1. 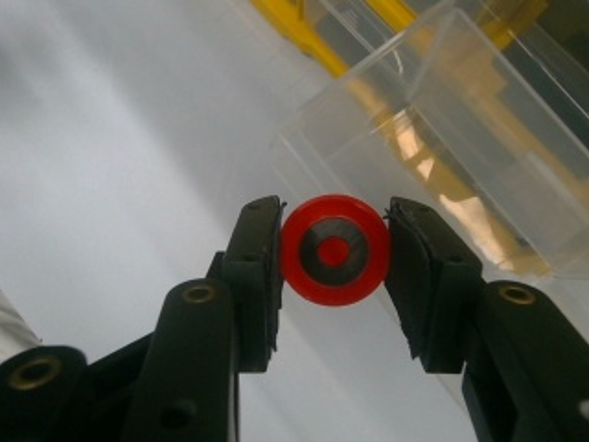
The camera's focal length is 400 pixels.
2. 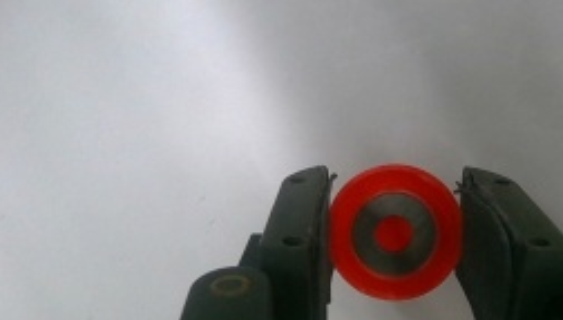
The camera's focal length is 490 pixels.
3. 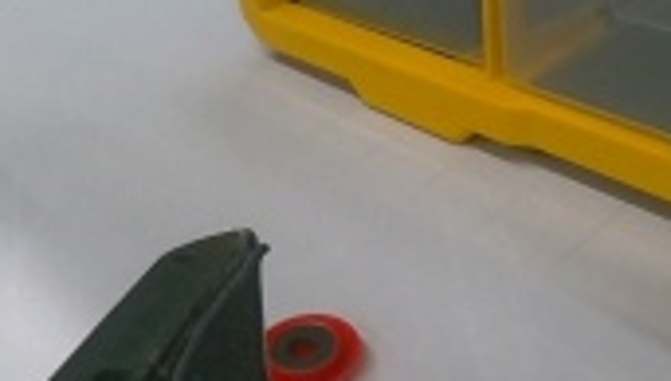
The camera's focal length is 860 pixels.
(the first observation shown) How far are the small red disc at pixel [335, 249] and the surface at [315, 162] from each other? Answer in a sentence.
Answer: Measured in 3D, the distance from the small red disc at pixel [335, 249] to the surface at [315, 162] is 4.0 cm.
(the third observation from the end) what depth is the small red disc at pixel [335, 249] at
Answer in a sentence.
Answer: The small red disc at pixel [335, 249] lies at roughly 9.3 cm from the camera.
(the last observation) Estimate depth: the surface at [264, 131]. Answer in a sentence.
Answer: The surface at [264, 131] lies at roughly 33.7 cm from the camera.
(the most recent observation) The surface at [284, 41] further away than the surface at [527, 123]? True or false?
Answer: true
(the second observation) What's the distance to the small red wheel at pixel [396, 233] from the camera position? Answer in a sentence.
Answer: From where the picture was taken, the small red wheel at pixel [396, 233] is about 8.7 cm away.
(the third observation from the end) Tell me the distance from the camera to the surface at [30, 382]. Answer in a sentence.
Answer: Judging by eye, the surface at [30, 382] is 5.6 cm from the camera.
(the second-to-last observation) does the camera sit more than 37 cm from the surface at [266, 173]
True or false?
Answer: false
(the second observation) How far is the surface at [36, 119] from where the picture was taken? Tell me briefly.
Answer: The depth of the surface at [36, 119] is 16.5 cm.
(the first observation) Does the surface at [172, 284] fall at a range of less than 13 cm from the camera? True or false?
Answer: false
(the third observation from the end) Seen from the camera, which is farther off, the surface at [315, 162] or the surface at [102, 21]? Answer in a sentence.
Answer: Of the surface at [315, 162] and the surface at [102, 21], the more distant from the viewpoint is the surface at [102, 21].
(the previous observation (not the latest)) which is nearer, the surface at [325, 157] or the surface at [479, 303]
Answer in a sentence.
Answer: Depth-wise, of the surface at [325, 157] and the surface at [479, 303], the nearer is the surface at [479, 303].
